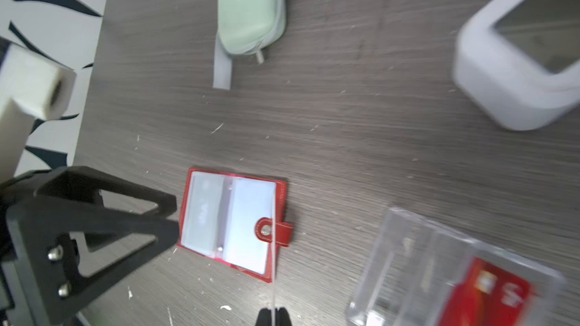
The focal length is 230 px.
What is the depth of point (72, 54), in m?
0.554
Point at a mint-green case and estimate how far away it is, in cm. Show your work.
Pixel: (251, 14)
Edge pixels: (217, 32), (281, 35)
Size in pixels = sqrt((281 - 217)^2 + (35 - 32)^2) = 64 px
True size ≈ 7.7 cm
Depth = focal length * true size / size in pixels = 230 * 7.7 / 64 = 27.7 cm
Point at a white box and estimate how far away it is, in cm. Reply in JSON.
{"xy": [533, 67], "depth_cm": 13.2}
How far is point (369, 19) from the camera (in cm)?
22.6
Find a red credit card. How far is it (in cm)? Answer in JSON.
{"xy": [472, 321], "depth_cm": 13.4}
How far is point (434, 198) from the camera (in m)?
0.187
